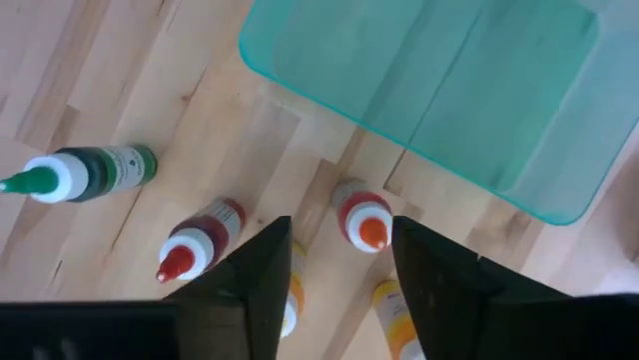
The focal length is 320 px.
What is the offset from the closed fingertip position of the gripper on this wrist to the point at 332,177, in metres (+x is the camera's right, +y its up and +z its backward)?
(0.003, 0.020, -0.167)

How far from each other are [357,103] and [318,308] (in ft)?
0.597

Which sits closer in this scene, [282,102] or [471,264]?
[471,264]

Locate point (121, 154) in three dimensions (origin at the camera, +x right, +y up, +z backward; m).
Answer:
(-0.138, 0.017, -0.228)

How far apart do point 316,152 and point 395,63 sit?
98mm

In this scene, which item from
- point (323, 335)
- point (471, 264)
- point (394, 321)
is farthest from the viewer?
point (323, 335)

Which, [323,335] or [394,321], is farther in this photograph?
[323,335]

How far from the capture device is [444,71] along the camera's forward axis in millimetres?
267

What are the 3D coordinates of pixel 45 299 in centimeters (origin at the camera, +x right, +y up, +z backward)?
(-24.1, -10.6, -28.5)

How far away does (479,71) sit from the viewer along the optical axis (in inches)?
10.53

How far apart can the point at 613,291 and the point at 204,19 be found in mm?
431

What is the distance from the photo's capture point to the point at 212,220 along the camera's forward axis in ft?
0.704

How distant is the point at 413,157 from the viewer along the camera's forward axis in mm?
275

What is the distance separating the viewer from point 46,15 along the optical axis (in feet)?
0.847

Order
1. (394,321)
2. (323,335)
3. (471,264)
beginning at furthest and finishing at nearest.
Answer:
(323,335)
(394,321)
(471,264)

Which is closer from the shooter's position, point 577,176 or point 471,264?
point 471,264

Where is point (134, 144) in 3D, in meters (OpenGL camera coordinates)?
(-0.153, 0.029, -0.270)

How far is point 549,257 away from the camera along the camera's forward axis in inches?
11.29

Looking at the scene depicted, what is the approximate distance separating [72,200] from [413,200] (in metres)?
0.245

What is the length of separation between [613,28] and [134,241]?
440 millimetres

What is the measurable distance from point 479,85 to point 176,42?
0.252 metres

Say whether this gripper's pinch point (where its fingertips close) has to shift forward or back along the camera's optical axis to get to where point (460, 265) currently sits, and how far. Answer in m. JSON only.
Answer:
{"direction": "back", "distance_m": 0.037}

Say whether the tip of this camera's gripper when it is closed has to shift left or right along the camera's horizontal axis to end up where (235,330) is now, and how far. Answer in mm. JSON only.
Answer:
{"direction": "left", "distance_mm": 23}

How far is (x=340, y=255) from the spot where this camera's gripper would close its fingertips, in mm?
182

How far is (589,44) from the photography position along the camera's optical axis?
0.266 metres

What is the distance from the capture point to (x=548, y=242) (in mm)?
285

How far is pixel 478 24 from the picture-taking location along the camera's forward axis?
26.3 centimetres
